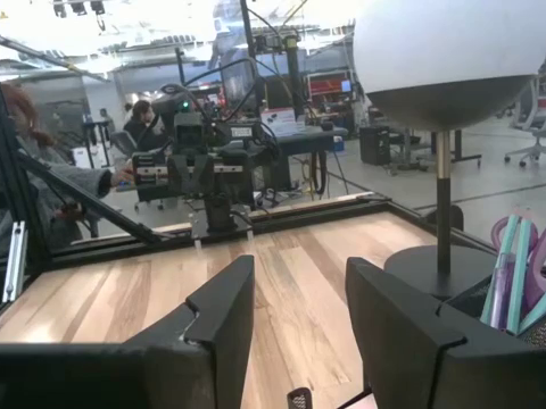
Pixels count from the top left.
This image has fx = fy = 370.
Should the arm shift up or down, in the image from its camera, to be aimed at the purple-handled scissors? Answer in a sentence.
Head down to aim at the purple-handled scissors.
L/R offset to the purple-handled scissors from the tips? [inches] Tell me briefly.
7.7 inches to the right, roughly.
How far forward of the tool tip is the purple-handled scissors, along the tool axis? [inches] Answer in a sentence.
The purple-handled scissors are 5.7 inches ahead.
